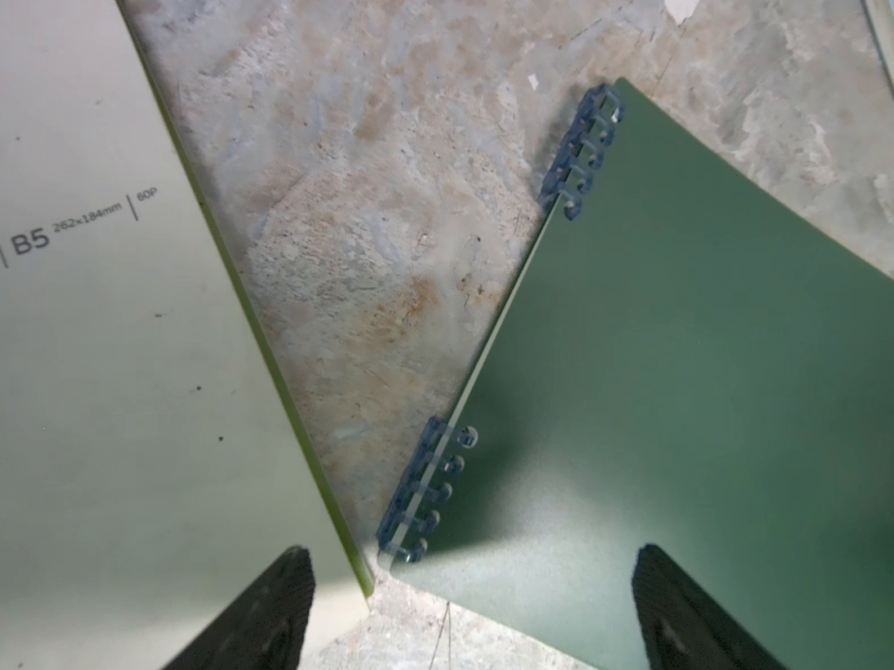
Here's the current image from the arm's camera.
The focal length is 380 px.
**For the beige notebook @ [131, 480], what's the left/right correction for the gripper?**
10.8 centimetres left, approximately.

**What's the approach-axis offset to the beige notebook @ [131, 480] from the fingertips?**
2.7 centimetres or so.

